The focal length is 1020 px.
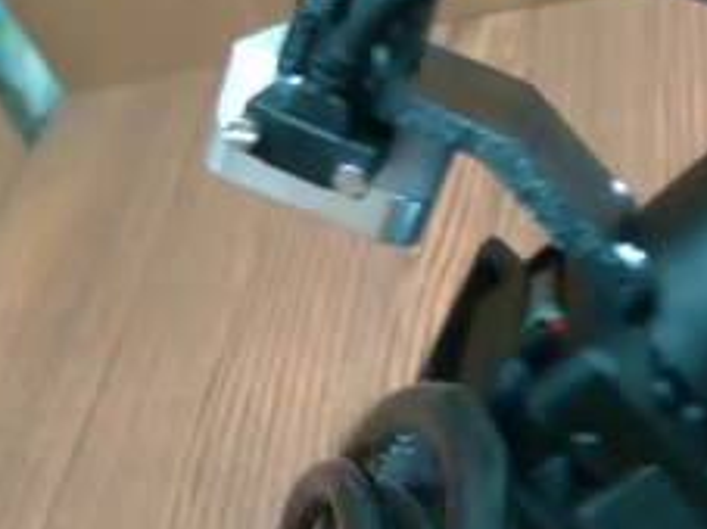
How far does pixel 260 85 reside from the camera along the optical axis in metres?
0.164

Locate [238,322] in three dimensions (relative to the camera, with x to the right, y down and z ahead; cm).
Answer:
(-7.5, 3.9, 67.9)

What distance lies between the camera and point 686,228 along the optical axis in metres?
0.163

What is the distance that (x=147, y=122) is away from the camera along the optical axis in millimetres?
884

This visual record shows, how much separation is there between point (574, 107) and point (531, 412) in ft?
1.943

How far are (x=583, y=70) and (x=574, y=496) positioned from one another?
625mm

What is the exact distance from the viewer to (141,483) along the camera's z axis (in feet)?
2.008

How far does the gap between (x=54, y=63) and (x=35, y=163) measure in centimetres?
10.2

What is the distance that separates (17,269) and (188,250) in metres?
0.152

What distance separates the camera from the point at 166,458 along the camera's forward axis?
0.619 metres

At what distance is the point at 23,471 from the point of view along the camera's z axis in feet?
2.142

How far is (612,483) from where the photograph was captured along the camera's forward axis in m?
0.143

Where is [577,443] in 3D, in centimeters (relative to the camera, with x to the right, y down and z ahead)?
(3.2, 2.6, 14.2)

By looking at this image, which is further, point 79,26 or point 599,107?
point 79,26

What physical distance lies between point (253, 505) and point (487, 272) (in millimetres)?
376

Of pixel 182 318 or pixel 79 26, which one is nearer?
pixel 182 318

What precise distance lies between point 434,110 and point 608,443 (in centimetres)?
5.7

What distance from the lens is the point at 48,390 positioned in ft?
2.290

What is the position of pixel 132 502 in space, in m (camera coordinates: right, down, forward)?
(-0.130, 0.142, 0.604)

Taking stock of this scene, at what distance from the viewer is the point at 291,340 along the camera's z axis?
2.134 ft
